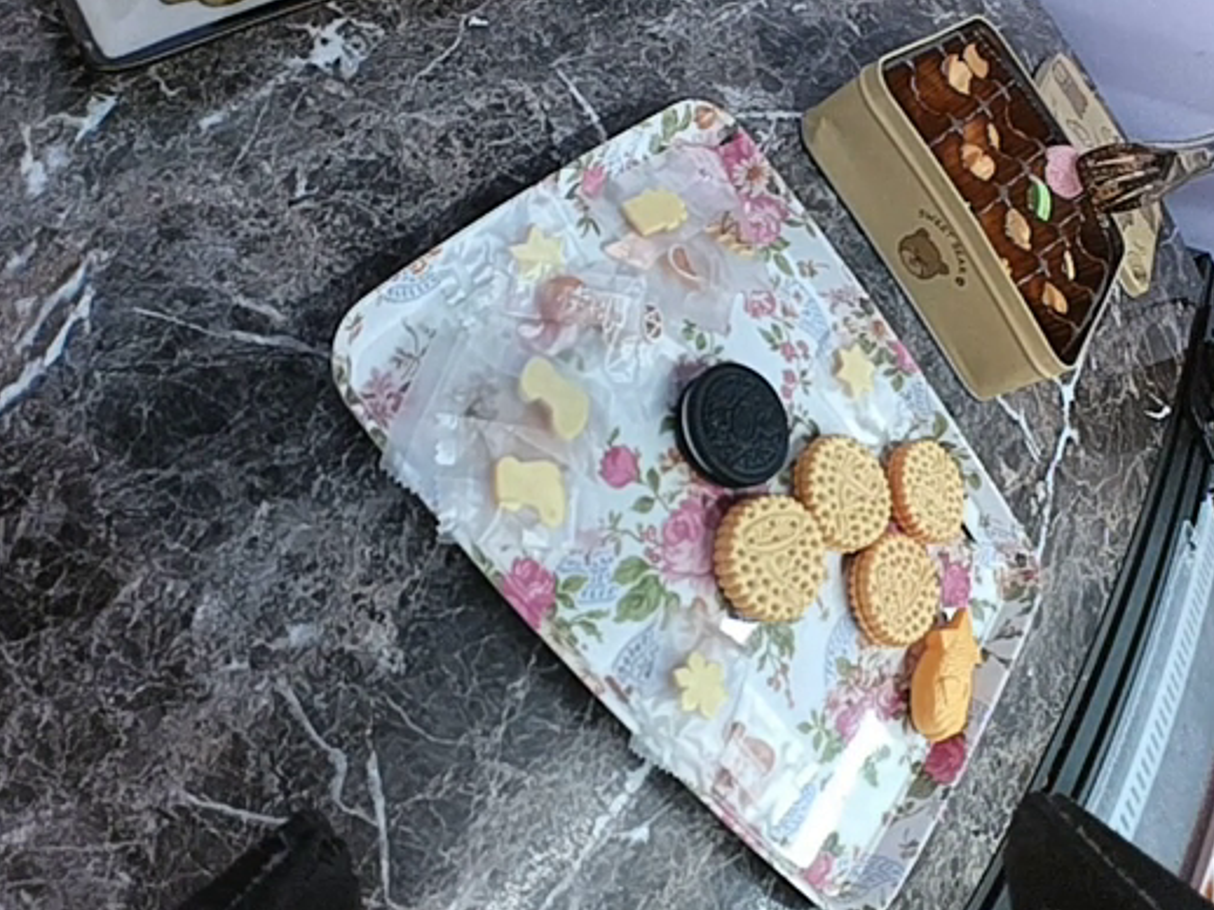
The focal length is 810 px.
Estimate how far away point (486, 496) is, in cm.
23.3
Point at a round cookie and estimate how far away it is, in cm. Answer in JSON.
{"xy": [840, 477], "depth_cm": 31.7}
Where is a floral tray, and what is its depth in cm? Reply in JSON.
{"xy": [814, 768], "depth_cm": 29.0}
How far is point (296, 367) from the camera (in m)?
0.227
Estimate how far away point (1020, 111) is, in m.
0.436
